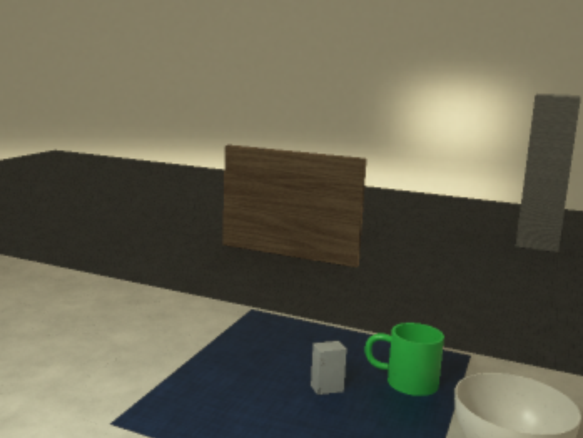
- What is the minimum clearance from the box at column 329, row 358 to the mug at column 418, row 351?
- 0.05 metres.
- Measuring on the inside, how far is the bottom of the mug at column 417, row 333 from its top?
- 0.08 metres.
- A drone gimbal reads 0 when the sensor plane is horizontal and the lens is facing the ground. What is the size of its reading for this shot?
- 75 degrees.
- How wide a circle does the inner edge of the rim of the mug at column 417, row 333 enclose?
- 0.07 metres.
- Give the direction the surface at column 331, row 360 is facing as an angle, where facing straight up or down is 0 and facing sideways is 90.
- 89 degrees.
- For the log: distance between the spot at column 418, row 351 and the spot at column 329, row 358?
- 0.13 metres.
